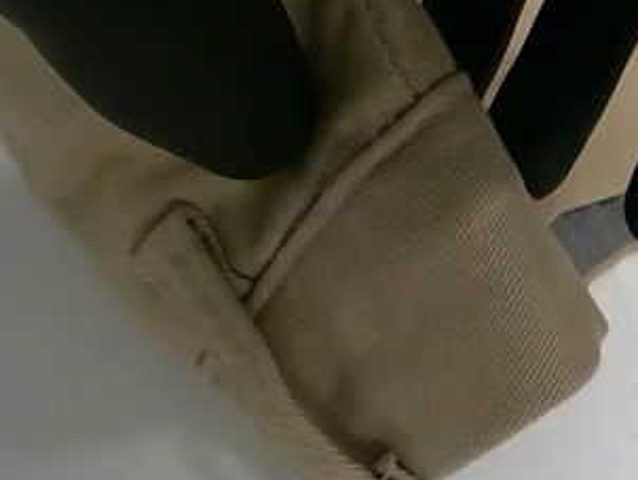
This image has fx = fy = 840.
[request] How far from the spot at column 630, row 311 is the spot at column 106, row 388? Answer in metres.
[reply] ~0.142 metres
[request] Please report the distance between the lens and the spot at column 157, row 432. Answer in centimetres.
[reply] ~15.3 centimetres
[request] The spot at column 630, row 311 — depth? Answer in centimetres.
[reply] ~22.2 centimetres
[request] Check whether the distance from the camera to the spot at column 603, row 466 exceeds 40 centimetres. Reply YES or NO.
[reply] NO
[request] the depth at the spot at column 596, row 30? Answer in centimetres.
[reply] ~12.7 centimetres
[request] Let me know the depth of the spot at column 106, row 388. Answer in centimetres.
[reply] ~15.2 centimetres
